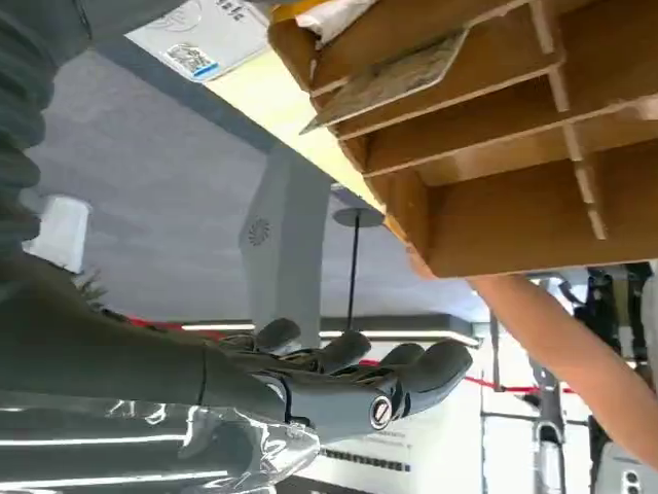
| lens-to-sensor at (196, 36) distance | 250 millimetres |
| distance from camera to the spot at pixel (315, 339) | 1397 millimetres |
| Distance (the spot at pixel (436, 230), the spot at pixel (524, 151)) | 70 millimetres |
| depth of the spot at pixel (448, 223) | 283 millimetres |
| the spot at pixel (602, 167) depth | 237 millimetres |
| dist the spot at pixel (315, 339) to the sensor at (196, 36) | 1218 millimetres |
